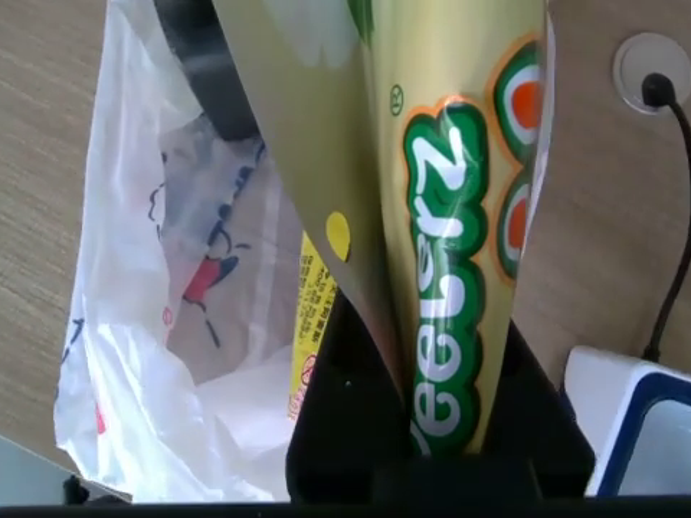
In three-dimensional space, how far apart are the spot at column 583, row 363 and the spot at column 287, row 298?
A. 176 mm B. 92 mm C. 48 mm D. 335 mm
A. 176 mm
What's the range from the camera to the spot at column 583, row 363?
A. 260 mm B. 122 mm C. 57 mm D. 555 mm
A. 260 mm
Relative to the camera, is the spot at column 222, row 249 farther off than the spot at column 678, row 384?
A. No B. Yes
B. Yes
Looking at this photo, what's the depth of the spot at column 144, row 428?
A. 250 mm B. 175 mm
B. 175 mm
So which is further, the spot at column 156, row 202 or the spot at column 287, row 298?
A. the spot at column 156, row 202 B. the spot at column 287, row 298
B. the spot at column 287, row 298
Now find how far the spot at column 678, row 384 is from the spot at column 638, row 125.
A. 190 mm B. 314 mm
A. 190 mm
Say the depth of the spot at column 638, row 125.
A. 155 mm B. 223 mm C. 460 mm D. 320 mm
D. 320 mm
